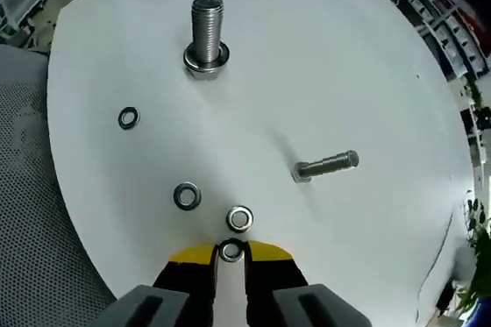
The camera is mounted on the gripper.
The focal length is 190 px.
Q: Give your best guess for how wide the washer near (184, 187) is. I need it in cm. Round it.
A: 2 centimeters
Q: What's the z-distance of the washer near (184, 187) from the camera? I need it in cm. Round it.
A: 13 centimeters
